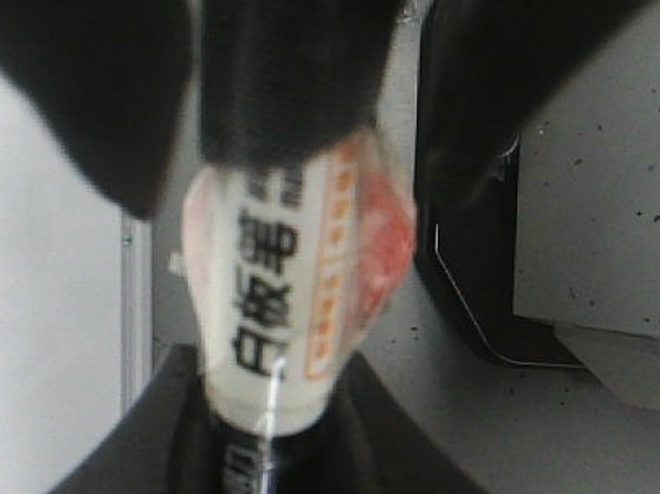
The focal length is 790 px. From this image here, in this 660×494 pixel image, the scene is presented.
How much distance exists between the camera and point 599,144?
0.697m

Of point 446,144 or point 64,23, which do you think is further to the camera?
point 446,144

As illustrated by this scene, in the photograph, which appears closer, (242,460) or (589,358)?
(242,460)

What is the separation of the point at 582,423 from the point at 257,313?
1.062 metres

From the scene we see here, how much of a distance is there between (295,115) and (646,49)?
2.043 feet

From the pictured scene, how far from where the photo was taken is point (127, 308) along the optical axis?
373 millimetres

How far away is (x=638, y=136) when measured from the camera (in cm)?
64.5

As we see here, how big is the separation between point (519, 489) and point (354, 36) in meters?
1.089

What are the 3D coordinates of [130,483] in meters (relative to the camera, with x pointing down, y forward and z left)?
(0.024, 0.080, 0.020)

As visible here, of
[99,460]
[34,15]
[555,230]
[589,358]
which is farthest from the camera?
[589,358]

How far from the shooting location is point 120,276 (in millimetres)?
369

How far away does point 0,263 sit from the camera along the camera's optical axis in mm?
312

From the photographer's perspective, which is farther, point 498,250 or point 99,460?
point 498,250

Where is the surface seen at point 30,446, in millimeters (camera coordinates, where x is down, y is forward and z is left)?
(84, 331, 126)

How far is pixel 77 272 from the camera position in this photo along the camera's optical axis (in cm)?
34.6

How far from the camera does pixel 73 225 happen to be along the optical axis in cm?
34.2

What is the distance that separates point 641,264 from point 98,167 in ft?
2.025

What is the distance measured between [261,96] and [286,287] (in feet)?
0.076

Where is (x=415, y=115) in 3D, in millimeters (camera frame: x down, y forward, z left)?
(-170, 1037, -111)

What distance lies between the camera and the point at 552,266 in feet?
2.540

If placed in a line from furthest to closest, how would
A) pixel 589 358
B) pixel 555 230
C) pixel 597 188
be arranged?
pixel 589 358 > pixel 555 230 > pixel 597 188

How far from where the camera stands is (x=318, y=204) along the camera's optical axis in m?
0.090
